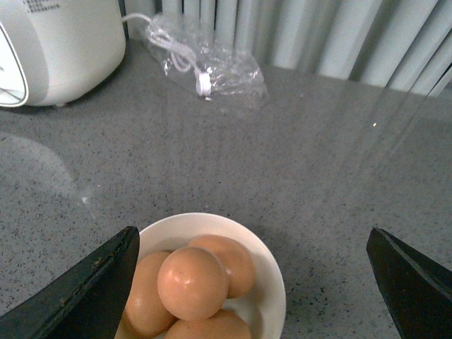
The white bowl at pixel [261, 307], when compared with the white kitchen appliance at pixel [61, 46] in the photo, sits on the right.
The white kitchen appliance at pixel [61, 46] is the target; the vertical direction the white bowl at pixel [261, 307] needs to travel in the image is up.
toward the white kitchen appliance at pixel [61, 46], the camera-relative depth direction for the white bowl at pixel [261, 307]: farther
